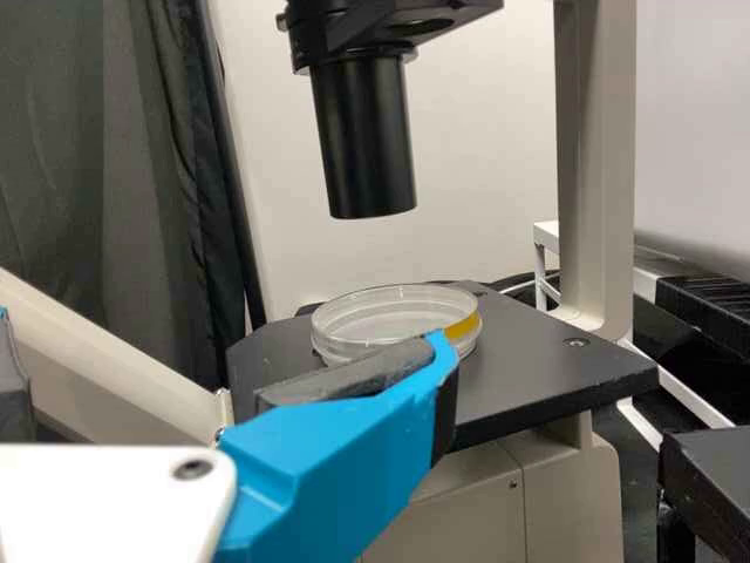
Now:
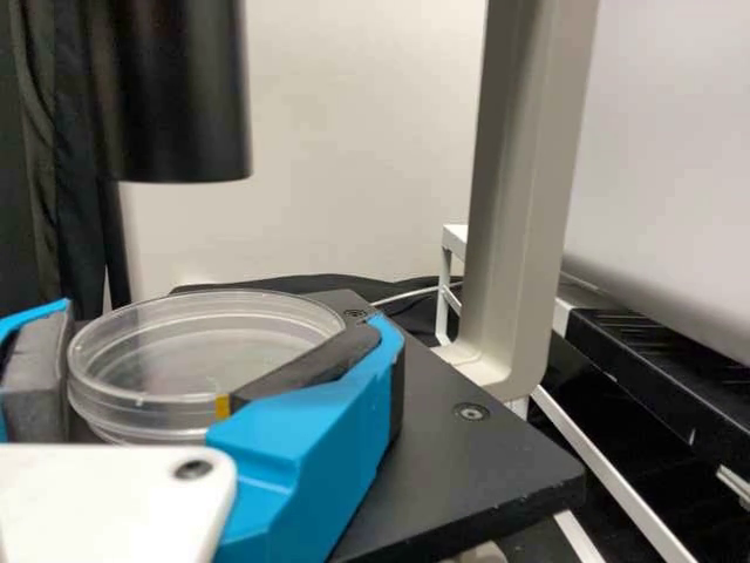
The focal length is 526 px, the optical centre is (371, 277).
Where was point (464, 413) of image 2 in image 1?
[571, 343]
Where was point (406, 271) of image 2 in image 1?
[500, 271]
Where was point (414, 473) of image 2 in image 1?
[541, 373]
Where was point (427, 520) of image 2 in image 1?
[553, 392]
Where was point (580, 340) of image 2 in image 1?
[668, 303]
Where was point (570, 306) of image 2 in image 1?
[656, 276]
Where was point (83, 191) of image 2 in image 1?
[223, 235]
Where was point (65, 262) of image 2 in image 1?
[213, 295]
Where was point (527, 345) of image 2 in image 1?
[615, 300]
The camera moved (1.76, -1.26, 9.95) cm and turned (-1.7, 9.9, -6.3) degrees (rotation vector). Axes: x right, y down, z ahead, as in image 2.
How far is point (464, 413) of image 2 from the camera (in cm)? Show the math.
Match in image 1: (571, 343)
Lens distortion: small
Corrected for the turn = (571, 343) rotated by (1.7, -9.9, 6.3) degrees = (465, 340)
Disparity in y = 340 - 413 = -73 px
Pixels from centre = 340 - 277 = 63 px
Depth = (focal length * move down - pixels from centre * move ahead) / disparity = (526 * (-1.26) - 63 * 9.95) / (-73) = (-662.76 - 626.85) / (-73) = -1289.61 / (-73) = 17.7 cm
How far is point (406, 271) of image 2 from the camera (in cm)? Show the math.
Match in image 1: (500, 271)
Lens distortion: small
Corrected for the turn = (500, 271) rotated by (1.7, -9.9, 6.3) degrees = (408, 265)
Disparity in y = 265 - 271 = -6 px, too small to triangulate
Depth by eye: about 107.8 cm
